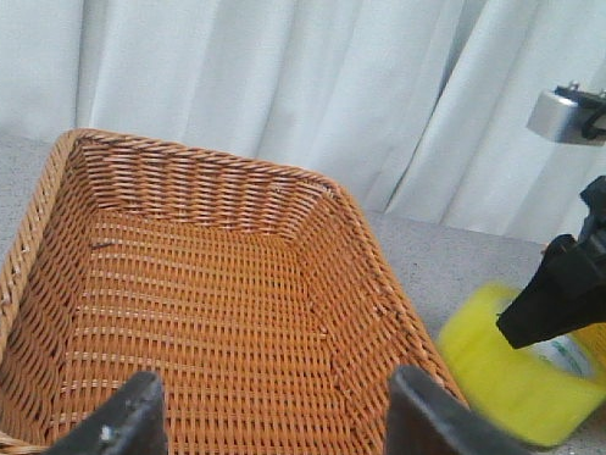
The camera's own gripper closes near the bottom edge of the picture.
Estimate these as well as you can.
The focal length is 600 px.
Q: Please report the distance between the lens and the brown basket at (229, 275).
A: 18.0 inches, roughly.
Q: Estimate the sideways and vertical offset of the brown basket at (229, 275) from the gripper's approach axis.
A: Move 1.2 inches to the left and 3.7 inches down.
